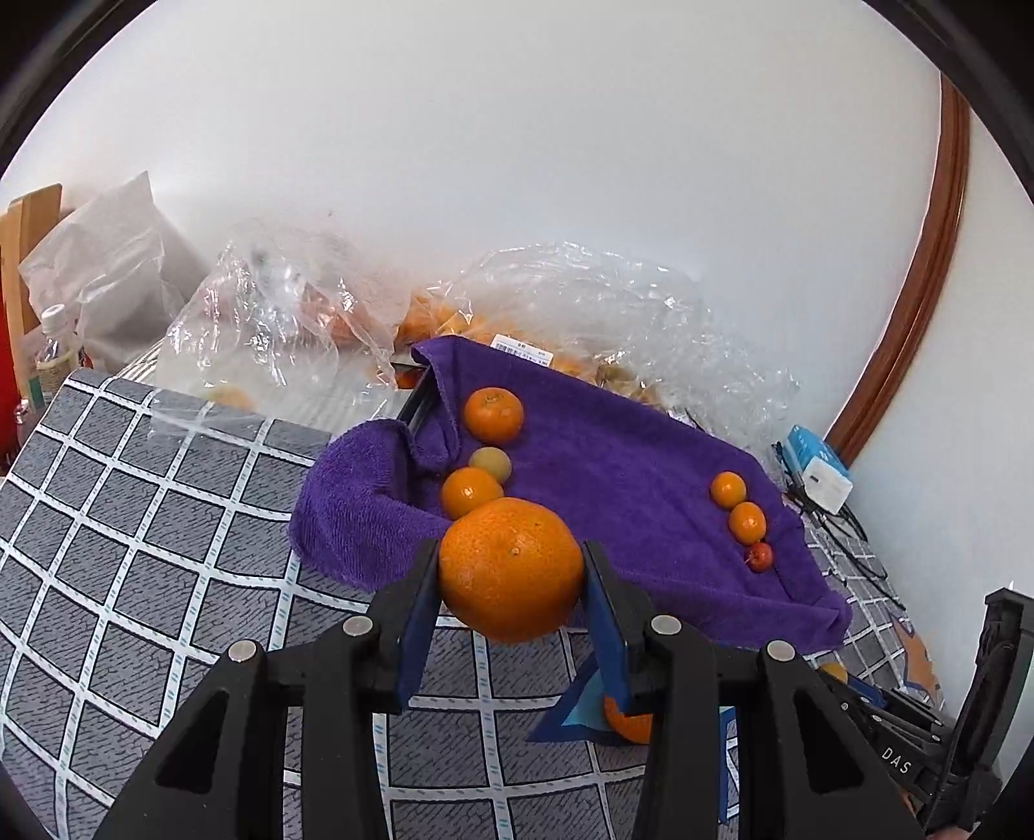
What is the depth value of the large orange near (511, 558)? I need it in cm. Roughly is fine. Approx. 10 cm.
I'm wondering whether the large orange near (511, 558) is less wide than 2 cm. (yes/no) No.
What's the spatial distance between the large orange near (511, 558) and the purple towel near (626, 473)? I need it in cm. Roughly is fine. Approx. 22 cm.
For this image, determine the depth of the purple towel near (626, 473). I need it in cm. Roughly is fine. Approx. 30 cm.
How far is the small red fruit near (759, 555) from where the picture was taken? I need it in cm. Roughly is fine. Approx. 25 cm.
